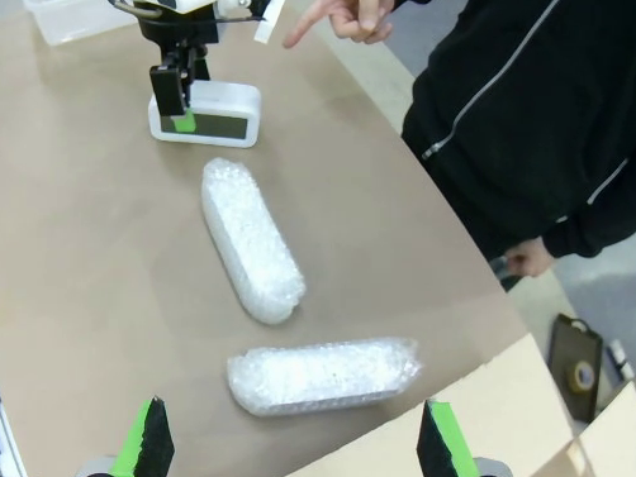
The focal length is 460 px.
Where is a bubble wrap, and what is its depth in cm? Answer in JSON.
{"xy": [265, 275], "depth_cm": 42.9}
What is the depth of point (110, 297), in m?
0.480
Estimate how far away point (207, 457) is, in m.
0.427
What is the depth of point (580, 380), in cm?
144.2
